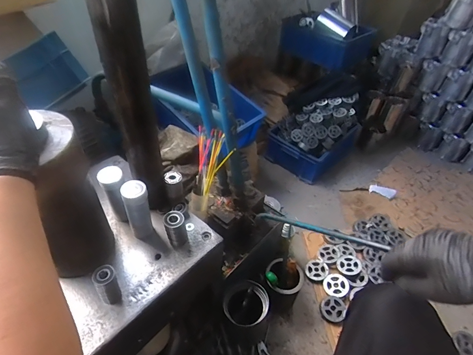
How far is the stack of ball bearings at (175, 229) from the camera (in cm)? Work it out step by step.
Edges: (172, 210), (179, 247)
Actual size ≈ 7.1 cm
Apparent size = √((179 - 172)² + (247 - 210)²) = 38 px
Focal length ≈ 300 px
Depth = focal length · actual size / apparent size = 300 · 7.1 / 38 = 56.1 cm
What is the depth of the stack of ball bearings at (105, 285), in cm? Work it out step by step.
Edges: (100, 266), (115, 304)
Actual size ≈ 6.7 cm
Apparent size = √((115 - 100)² + (304 - 266)²) = 41 px
Depth = focal length · actual size / apparent size = 300 · 6.7 / 41 = 49.0 cm
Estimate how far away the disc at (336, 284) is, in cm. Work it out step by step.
Edges: (322, 285), (349, 285)
Actual size ≈ 9.0 cm
Apparent size = 349 - 322 = 27 px
Depth = focal length · actual size / apparent size = 300 · 9.0 / 27 = 100.0 cm
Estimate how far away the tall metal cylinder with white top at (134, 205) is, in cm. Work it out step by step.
Edges: (130, 180), (146, 238)
Actual size ≈ 11.2 cm
Apparent size = √((146 - 130)² + (238 - 180)²) = 60 px
Depth = focal length · actual size / apparent size = 300 · 11.2 / 60 = 56.0 cm
